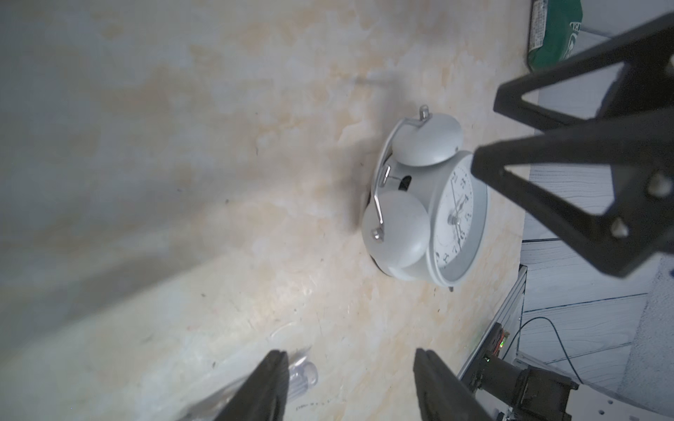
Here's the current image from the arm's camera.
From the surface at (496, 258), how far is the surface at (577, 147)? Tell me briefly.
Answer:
0.418 metres
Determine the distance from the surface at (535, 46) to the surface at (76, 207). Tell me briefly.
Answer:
I'd say 0.519 metres.
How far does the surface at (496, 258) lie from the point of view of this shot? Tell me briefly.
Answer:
Approximately 0.436 metres.
